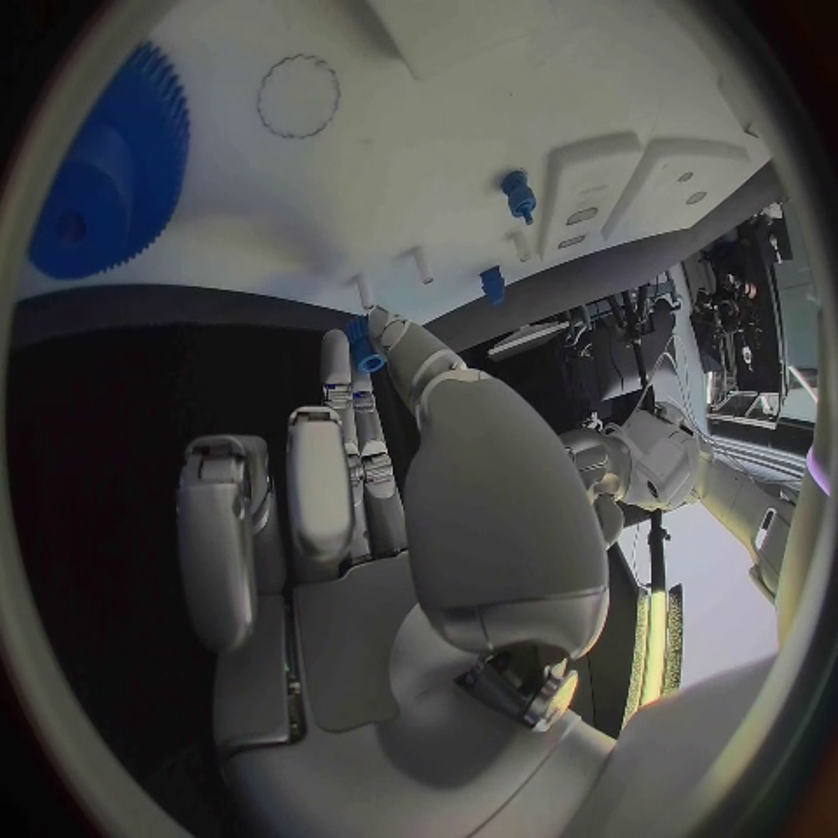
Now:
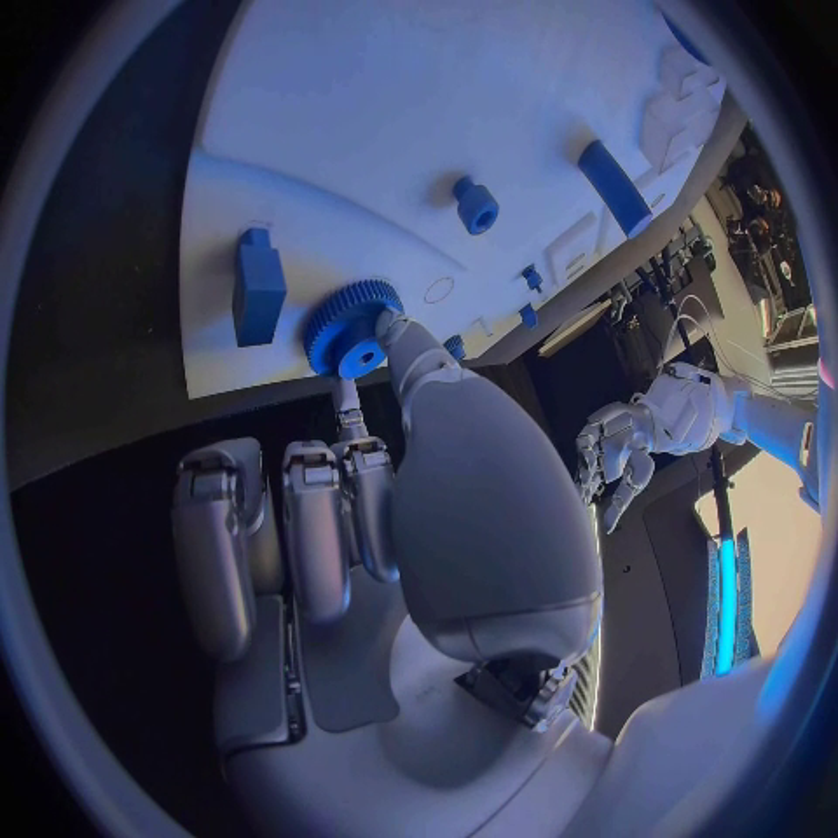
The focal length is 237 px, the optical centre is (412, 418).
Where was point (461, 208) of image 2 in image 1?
moved
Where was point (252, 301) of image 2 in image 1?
moved
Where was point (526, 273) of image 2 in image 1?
[512, 186]
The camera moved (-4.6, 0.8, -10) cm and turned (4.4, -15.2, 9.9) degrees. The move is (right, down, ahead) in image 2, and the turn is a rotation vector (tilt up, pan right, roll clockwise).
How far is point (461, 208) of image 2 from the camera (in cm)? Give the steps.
Match in image 1: it moved, so can't triangulate
Depth by eye ~ 6.9 cm
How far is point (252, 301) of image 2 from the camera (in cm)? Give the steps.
Match in image 1: it moved, so can't triangulate
Depth by eye ~ 5.4 cm
